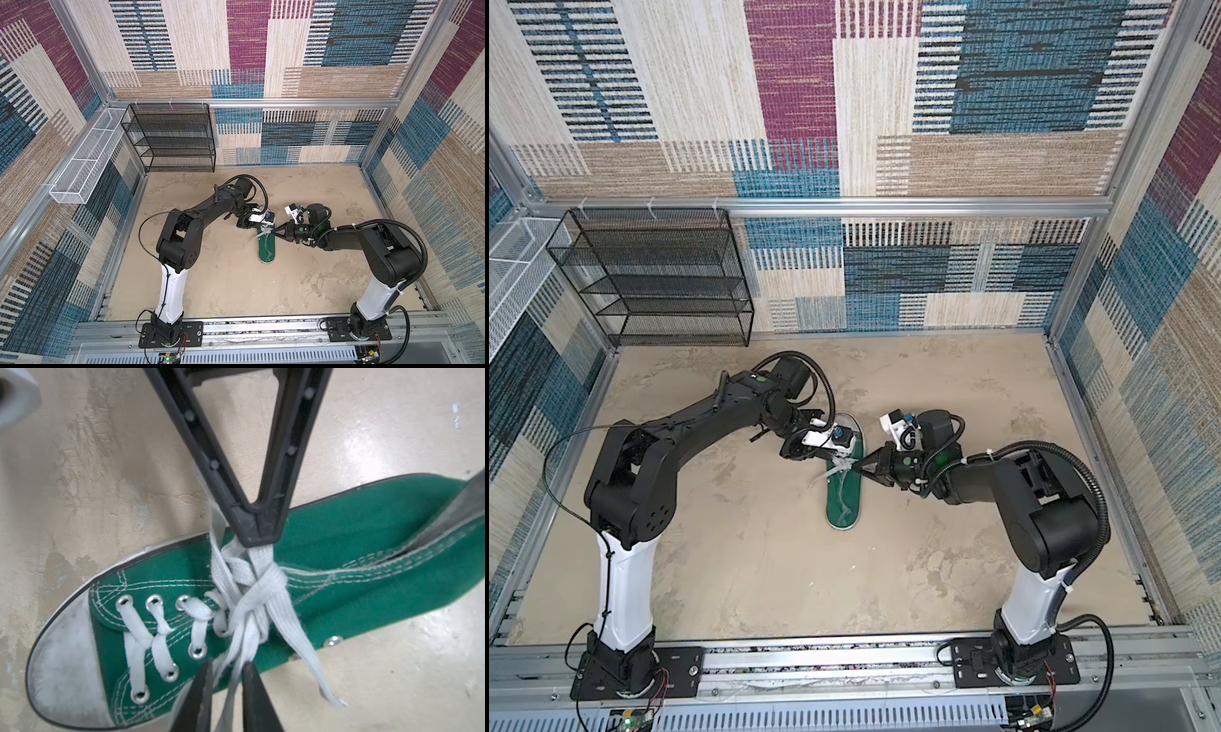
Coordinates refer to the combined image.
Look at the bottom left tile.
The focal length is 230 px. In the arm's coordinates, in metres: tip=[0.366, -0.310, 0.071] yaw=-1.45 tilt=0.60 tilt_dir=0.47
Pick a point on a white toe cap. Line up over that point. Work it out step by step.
White toe cap: pixel (65, 665)
Going straight down, the gripper lands at: (226, 675)
Error right in the image ≈ -0.092 m
Error up in the image ≈ -0.007 m (measured parallel to the ground, though from here the point appears above the landing spot)
Image right, in the arm's axes = (cos(yaw), sin(yaw)) = (cos(-1.45), sin(-1.45)) = (0.121, -0.993)
Image up, in the arm's axes = (-sin(yaw), cos(yaw)) = (0.993, 0.121)
Move = error right · image right + error up · image up = -0.092 · (0.121, -0.993) + (-0.007) · (0.993, 0.121) = (-0.018, 0.091) m
New position = tip + move = (0.366, -0.310) + (-0.018, 0.091) = (0.348, -0.219) m
Distance to move = √((-0.018)² + 0.091²) = 0.093 m
Lined up already (within 0.02 m)? 0.093 ≥ 0.02, so no
